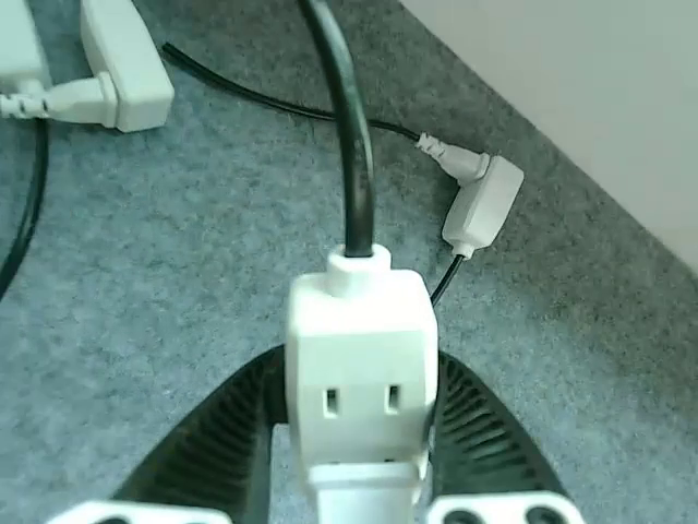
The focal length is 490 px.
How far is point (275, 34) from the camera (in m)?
0.249
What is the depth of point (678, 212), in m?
0.289
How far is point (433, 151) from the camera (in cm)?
26.3
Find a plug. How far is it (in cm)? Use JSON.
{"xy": [483, 202], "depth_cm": 25.2}
